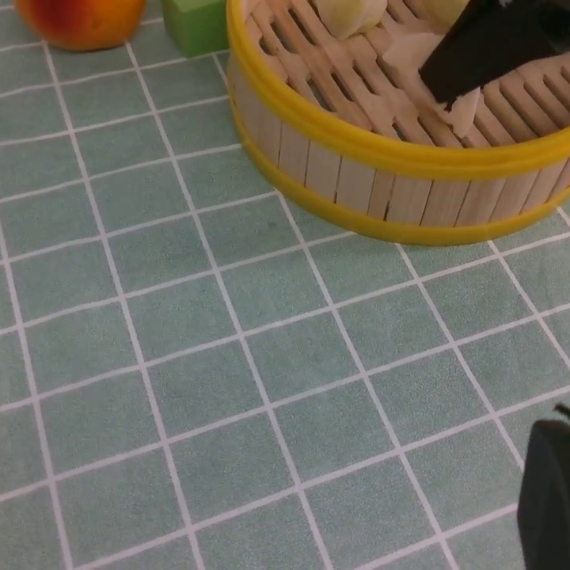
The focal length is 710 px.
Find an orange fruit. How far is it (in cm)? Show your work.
Pixel: (81, 24)
Edges: (28, 25), (137, 25)
Apparent size = 137 − 28 = 109 px
Real size ≈ 6.3 cm
Distance = focal length × real size ÷ apparent size = 710 × 6.3 ÷ 109 = 41.0 cm
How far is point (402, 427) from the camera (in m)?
0.32
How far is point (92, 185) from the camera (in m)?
0.39
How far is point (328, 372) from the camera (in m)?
0.34
